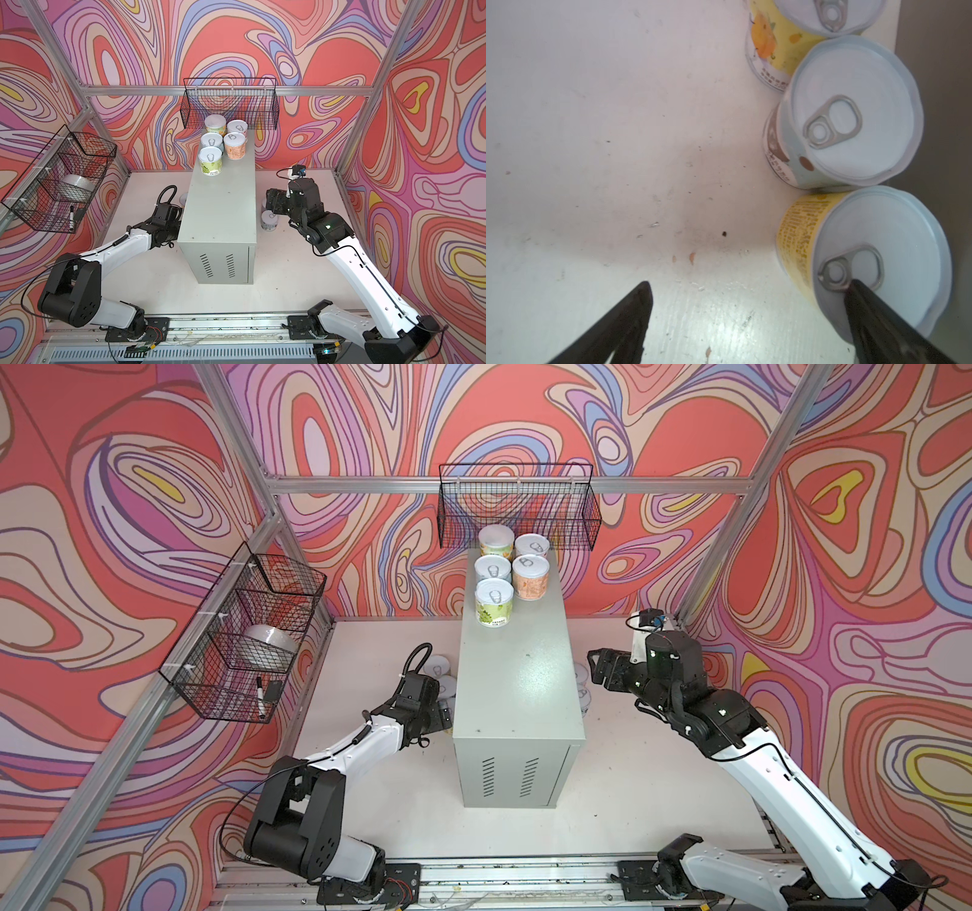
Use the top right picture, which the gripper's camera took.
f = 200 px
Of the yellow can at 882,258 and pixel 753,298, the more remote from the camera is pixel 753,298.
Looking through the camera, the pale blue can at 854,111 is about 10.0 centimeters away.
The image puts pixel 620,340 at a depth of 8.2 centimeters.
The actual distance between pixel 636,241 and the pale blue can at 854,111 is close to 15.7 centimeters.
